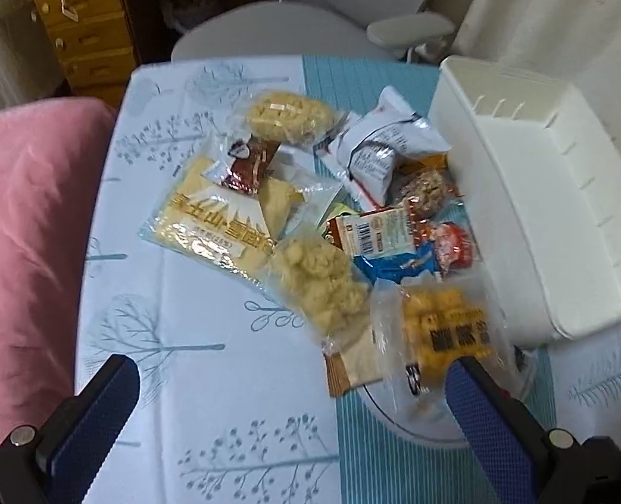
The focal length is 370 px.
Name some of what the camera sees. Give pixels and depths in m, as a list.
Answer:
- yellow wafer pack (215,221): 0.309 m
- empty white bin (547,215): 0.392 m
- table (231,477): 0.248 m
- silver-white bag (380,147): 0.329 m
- pale puff bag (321,287): 0.274 m

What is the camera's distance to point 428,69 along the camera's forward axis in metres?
0.48

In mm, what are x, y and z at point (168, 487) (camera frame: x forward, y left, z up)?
(237, 113, -192)

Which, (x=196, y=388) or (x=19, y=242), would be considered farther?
(x=19, y=242)

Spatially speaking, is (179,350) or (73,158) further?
(73,158)

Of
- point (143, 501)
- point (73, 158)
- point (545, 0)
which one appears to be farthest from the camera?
point (73, 158)

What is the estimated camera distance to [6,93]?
36.39 inches

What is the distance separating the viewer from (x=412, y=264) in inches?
11.75

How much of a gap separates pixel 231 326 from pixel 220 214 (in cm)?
9.7

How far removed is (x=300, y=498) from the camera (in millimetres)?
247

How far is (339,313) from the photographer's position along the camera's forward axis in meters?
0.28

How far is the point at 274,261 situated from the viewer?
26.9 cm

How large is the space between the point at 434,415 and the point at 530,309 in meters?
0.12

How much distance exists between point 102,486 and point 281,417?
17.1cm

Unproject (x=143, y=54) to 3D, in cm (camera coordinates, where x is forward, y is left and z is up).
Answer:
(111.7, 60.8, 73.9)

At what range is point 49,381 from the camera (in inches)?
17.19

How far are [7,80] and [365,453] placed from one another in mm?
1507

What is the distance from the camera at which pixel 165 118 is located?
389mm
